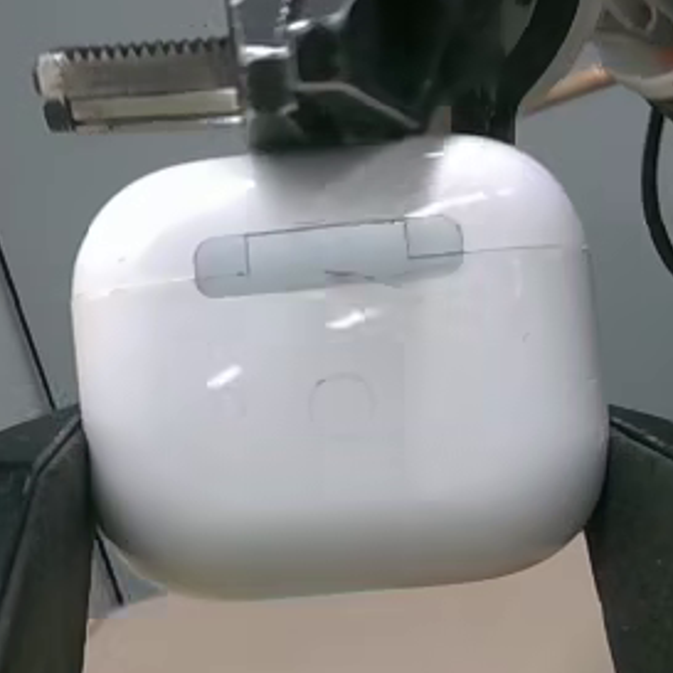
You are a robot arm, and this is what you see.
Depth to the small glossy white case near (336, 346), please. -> 3.5 inches
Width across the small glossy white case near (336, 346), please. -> 1.9 inches
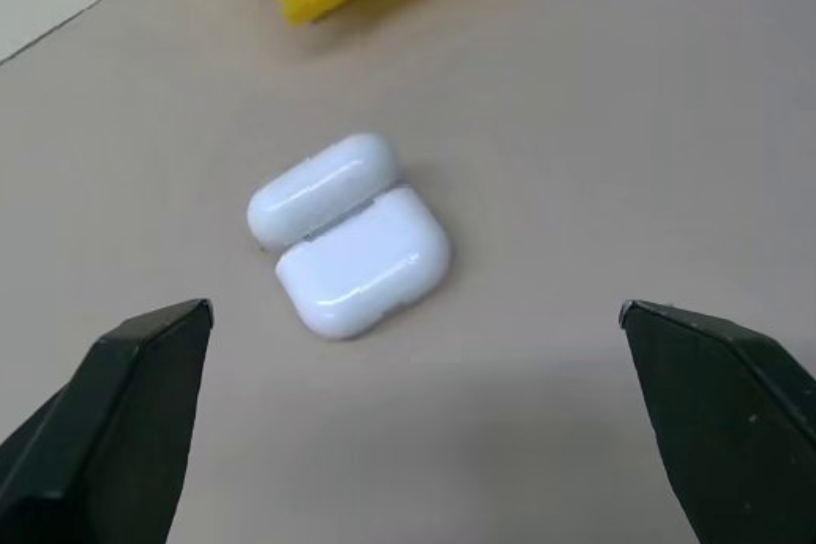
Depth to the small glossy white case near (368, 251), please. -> 6.8 inches
